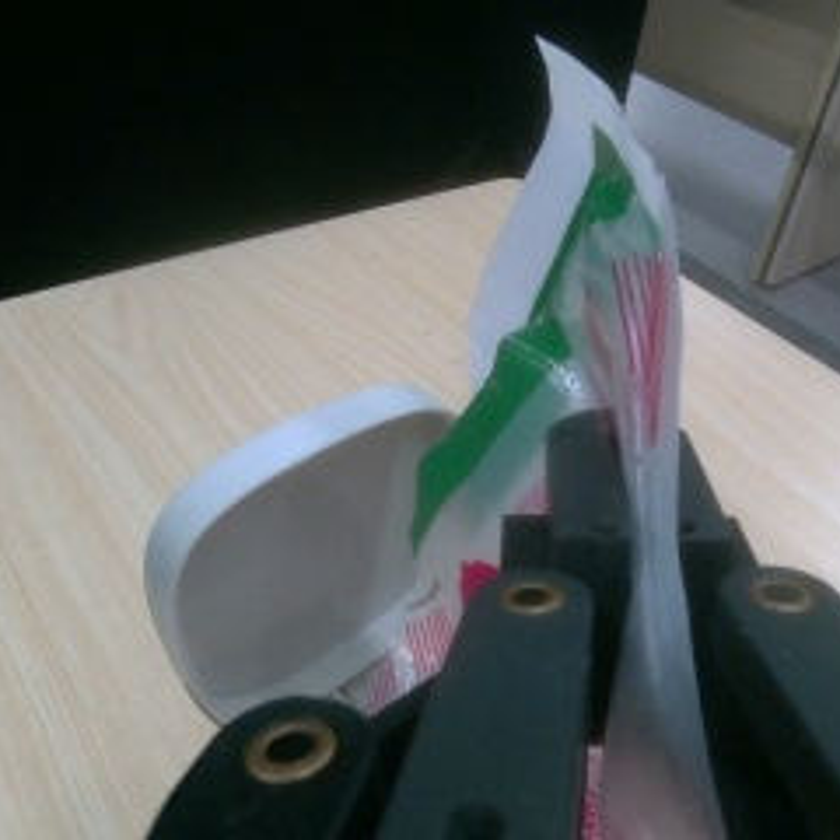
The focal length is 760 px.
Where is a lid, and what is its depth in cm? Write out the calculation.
Position in the image: (278, 540)
Opposite edges: (157, 632), (411, 505)
Size in the image = sqrt((411 - 157)^2 + (632 - 505)^2) = 284 px
Real size ≈ 5.9 cm
Distance from the camera = focal length * real size / size in the image = 760 * 5.9 / 284 = 15.8 cm
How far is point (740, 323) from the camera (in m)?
0.534
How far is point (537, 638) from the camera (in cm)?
6.5
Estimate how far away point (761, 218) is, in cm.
213.1
